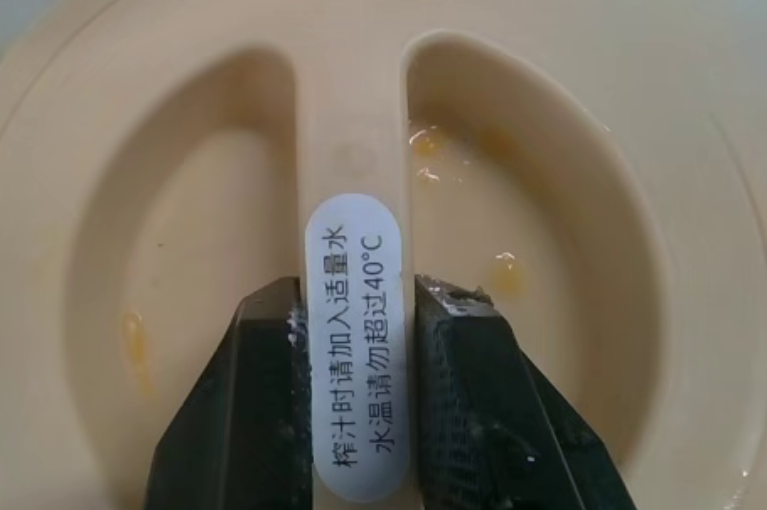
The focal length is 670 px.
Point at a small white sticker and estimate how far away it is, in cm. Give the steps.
Pixel: (353, 234)
Opposite edges: (350, 194), (364, 501)
Size in the image = sqrt((364 - 350)^2 + (501 - 194)^2) = 307 px
True size: about 4.1 cm
Depth = focal length * true size / size in the image = 670 * 4.1 / 307 = 8.9 cm
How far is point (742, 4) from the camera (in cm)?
10.4
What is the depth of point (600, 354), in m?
0.10
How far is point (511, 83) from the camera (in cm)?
10.1
